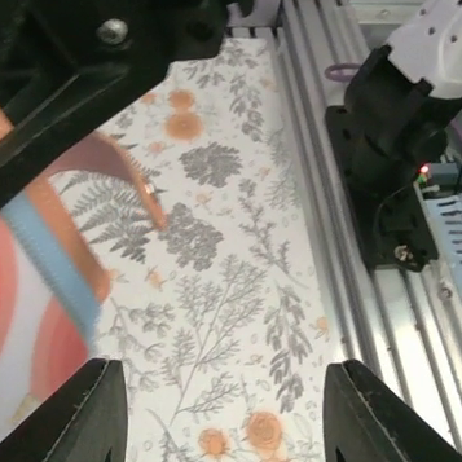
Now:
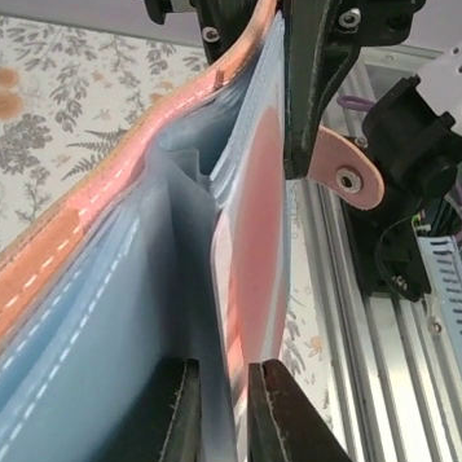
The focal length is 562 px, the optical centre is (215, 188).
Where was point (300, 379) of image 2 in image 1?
[307, 362]
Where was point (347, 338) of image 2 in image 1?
[355, 314]
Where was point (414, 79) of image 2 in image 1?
[385, 48]
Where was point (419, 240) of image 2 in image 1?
[425, 203]
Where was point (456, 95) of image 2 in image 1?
[429, 59]
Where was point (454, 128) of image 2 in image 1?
[433, 93]
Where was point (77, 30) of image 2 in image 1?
hidden
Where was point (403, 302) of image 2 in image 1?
[408, 272]
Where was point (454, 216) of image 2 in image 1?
out of view
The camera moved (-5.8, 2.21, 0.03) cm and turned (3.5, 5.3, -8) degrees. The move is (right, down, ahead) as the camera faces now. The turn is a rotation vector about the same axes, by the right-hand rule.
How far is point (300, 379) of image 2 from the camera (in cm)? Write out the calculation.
Same point in image 1: (307, 362)
Lens distortion: small
Without the rotation = (307, 362) rotated by (-3.5, -5.3, 8) degrees = (228, 406)
Shift in x = 228 - 300 = -72 px
Pixels from centre = 228 - 215 = 13 px
Depth = (focal length * move right - pixels from centre * move ahead) / shift = (562 * (-5.8) - 13 * 0.03) / (-72) = (-3259.6 - 0.39) / (-72) = -3259.99 / (-72) = 45.3 cm
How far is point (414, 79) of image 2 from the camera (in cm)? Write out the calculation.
Same point in image 1: (385, 48)
Lens distortion: small
Without the rotation = (385, 48) rotated by (-3.5, -5.3, 8) degrees = (343, 107)
Shift in x = 343 - 414 = -71 px
Pixels from centre = 343 - 215 = 128 px
Depth = (focal length * move right - pixels from centre * move ahead) / shift = (562 * (-5.8) - 128 * 0.03) / (-71) = (-3259.6 - 3.84) / (-71) = -3263.44 / (-71) = 46.0 cm
